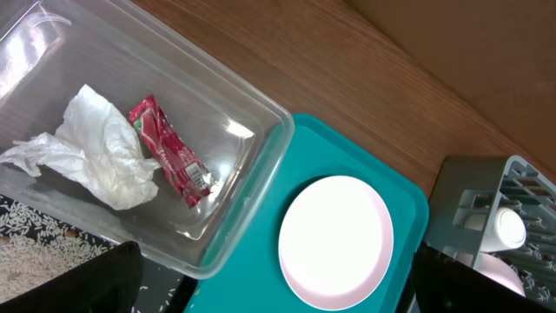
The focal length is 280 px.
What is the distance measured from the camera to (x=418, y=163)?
486mm

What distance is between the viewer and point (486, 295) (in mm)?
63

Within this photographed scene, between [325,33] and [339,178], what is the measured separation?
0.226 meters

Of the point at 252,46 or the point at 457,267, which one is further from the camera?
the point at 252,46

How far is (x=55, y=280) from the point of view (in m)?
0.065

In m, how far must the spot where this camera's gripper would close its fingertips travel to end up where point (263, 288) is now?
0.315

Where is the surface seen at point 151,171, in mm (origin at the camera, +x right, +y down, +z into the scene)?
(-144, 16, 315)

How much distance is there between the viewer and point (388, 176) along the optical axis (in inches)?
17.83

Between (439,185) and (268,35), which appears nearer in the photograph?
(268,35)

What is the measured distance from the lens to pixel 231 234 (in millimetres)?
275

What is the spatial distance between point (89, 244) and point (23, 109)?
0.163m

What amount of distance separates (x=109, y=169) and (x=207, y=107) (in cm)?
13.5

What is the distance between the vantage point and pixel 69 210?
283mm

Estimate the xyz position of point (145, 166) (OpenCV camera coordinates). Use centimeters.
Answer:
(-14.9, 1.0, 31.2)

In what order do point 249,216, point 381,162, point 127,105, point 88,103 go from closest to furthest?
1. point 249,216
2. point 88,103
3. point 127,105
4. point 381,162

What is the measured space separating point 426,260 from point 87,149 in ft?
1.028

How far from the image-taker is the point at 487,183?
419mm

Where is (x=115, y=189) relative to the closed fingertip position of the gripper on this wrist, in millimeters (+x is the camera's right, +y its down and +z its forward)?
(-170, 0, 197)

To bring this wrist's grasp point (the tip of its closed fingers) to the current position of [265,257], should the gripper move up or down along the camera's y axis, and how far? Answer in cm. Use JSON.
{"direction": "down", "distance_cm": 10.1}

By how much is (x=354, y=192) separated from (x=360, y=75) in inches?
7.45

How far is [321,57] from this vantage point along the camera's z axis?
43.3 centimetres

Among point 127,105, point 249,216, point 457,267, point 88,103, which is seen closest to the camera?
point 457,267

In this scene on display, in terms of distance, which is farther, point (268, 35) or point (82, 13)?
point (268, 35)

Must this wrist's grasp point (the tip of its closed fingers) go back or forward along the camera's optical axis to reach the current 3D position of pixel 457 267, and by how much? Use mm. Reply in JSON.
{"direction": "back", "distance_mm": 20}

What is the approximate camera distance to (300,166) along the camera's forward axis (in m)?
0.407

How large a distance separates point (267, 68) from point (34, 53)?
0.882 ft

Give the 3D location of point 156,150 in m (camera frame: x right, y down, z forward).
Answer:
(-0.138, -0.008, 0.316)
